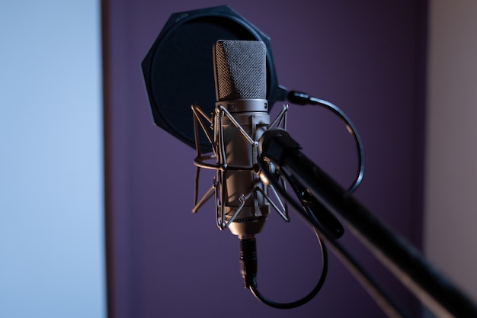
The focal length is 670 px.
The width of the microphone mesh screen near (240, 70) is 5 cm.
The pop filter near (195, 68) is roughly 15 cm across.
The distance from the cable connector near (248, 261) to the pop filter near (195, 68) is 24 cm.
